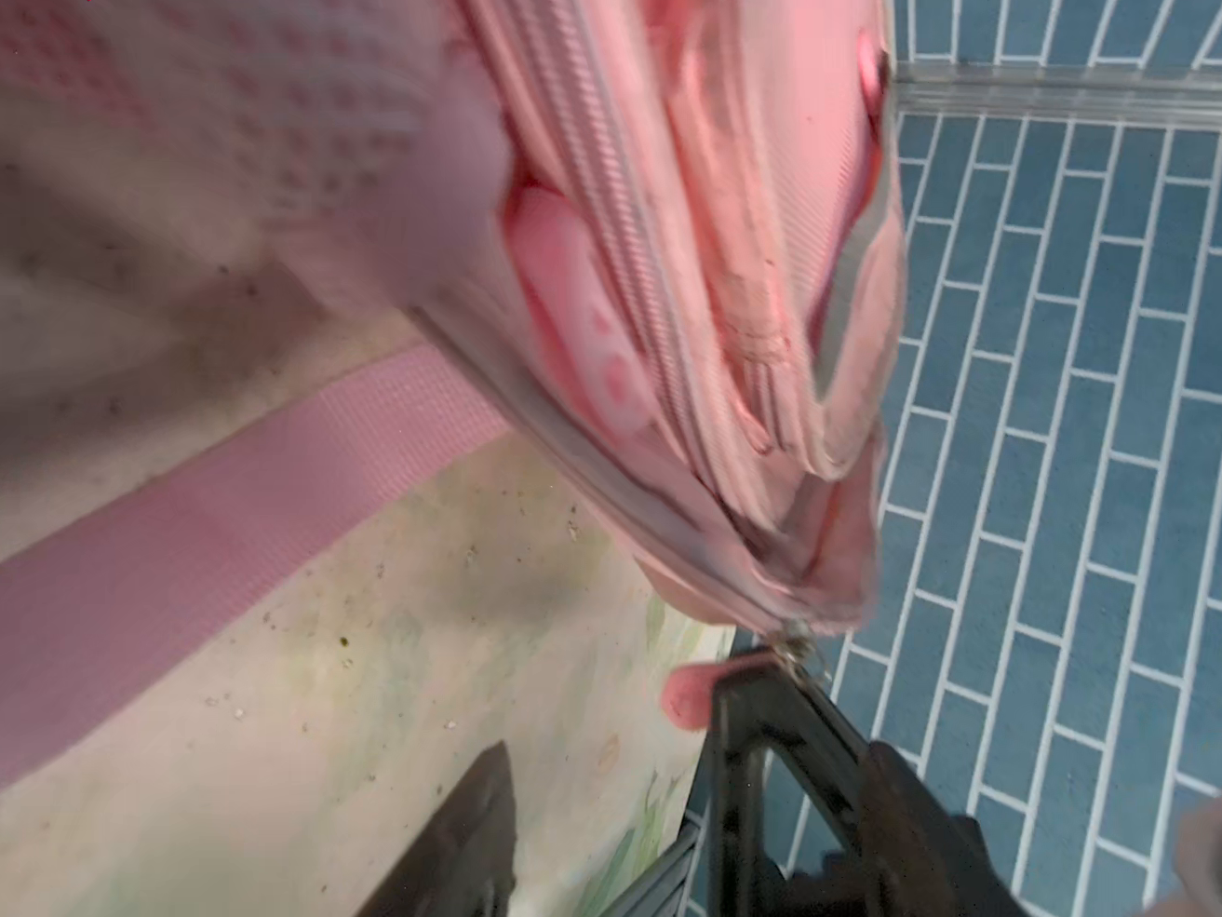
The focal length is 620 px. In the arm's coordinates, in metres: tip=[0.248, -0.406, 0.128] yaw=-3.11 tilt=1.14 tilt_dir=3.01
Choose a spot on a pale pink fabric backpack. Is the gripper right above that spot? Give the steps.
Pale pink fabric backpack: pixel (646, 271)
Spot straight below the gripper: (221, 518)
Error right in the picture ≈ 0.032 m
Error up in the picture ≈ 0.056 m
Picture right, in the arm's axes = (cos(yaw), sin(yaw)) = (cos(-3.11), sin(-3.11)) = (-1.000, -0.032)
Picture up, in the arm's axes = (-sin(yaw), cos(yaw)) = (0.032, -1.000)
Move = error right * picture right + error up * picture up = 0.032 * (-1.000, -0.032) + 0.056 * (0.032, -1.000) = (-0.030, -0.057) m
New position = tip + move = (0.248, -0.406) + (-0.030, -0.057) = (0.218, -0.463) m
Length of the move = sqrt((-0.030)^2 + (-0.057)^2) = 0.064 m
Lined up (within 0.02 m)? 0.064 >= 0.02, so no
